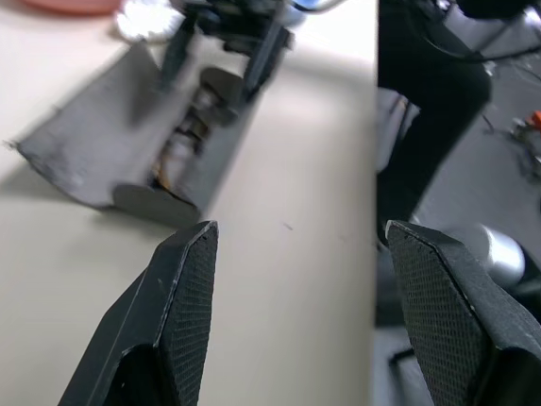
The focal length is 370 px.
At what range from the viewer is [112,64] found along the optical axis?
28.0cm

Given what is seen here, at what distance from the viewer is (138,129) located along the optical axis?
288 millimetres

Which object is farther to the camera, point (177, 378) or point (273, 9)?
point (273, 9)

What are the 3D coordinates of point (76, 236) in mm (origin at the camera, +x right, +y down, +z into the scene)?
(-115, 20, 219)

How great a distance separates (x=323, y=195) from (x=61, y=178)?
174 millimetres

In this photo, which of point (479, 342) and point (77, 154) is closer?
point (479, 342)

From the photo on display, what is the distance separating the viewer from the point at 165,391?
62 millimetres

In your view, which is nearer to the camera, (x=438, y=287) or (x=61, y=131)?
(x=438, y=287)

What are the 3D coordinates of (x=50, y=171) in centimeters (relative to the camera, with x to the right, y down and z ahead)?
(-13.6, -2.0, 22.8)

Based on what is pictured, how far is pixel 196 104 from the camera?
0.307 meters

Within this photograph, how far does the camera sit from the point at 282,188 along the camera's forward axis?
0.891ft

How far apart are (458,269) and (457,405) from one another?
0.024 metres

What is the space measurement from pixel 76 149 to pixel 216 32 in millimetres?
147

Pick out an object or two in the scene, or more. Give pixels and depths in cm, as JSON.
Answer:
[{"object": "case", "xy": [90, 134], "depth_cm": 25.9}]

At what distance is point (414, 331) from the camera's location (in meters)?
0.088

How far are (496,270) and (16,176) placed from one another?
443 mm

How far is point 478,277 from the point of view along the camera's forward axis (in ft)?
0.229

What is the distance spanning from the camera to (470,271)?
0.233ft
